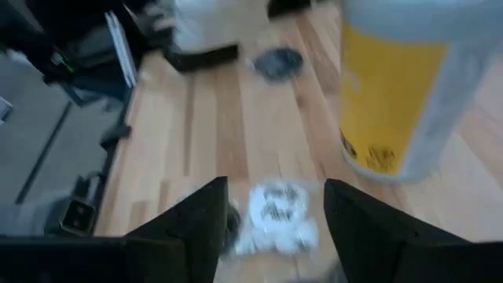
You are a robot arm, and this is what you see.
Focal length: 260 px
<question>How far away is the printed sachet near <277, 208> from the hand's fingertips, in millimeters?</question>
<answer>181</answer>
